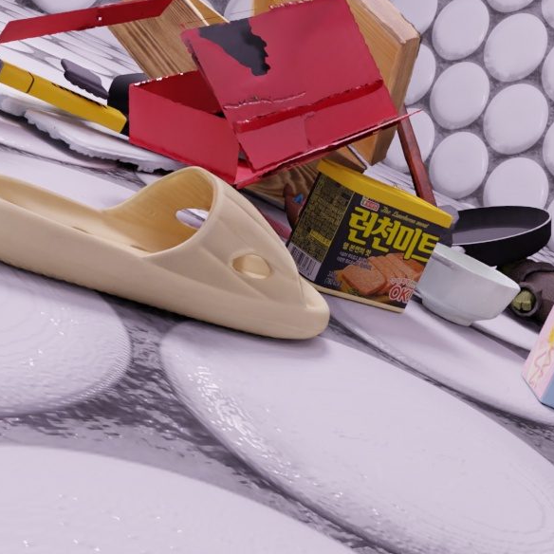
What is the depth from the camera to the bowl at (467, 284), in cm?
90.2
